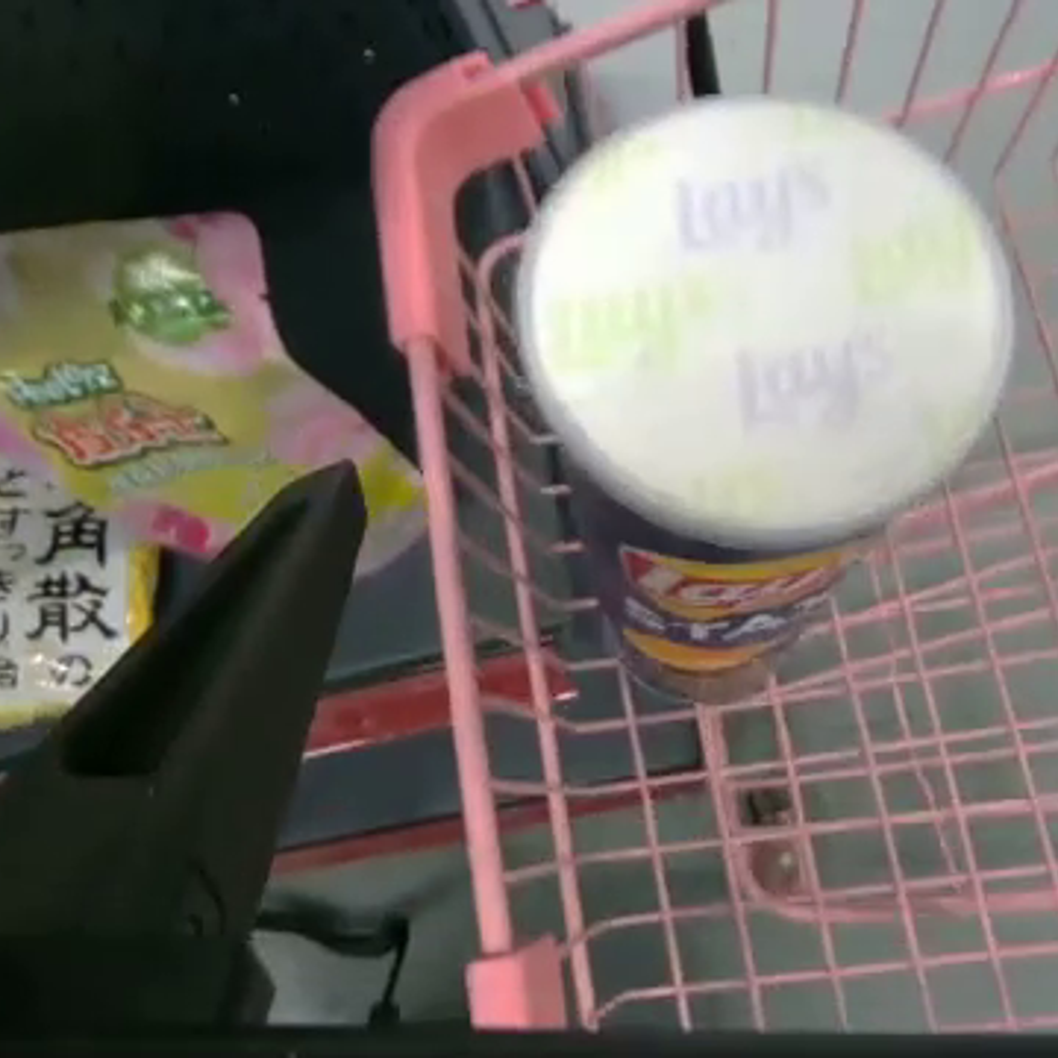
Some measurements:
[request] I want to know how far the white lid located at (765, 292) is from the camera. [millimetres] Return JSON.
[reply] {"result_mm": 130}
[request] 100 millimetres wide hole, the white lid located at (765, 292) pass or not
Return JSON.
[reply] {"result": true}
